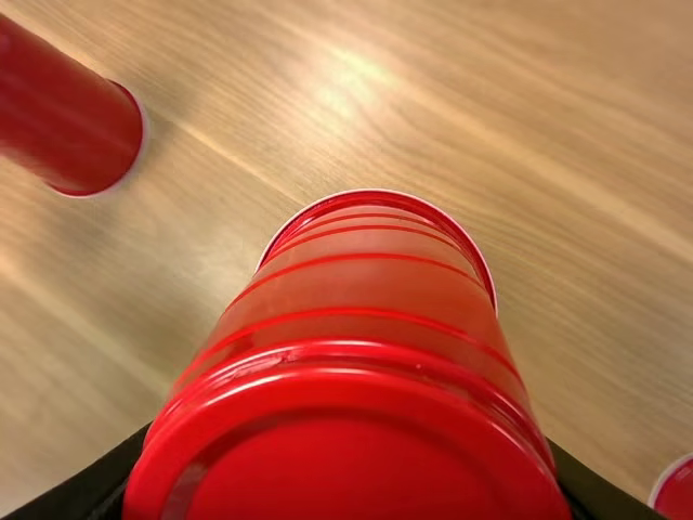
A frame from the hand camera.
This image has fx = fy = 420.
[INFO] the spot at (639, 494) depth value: 0.265 m
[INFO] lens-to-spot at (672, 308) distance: 0.275 m
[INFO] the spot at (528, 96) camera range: 0.297 m
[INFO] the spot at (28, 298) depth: 0.312 m
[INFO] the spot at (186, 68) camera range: 0.321 m
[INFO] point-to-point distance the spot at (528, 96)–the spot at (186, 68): 0.256 m
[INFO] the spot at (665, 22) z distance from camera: 0.295 m
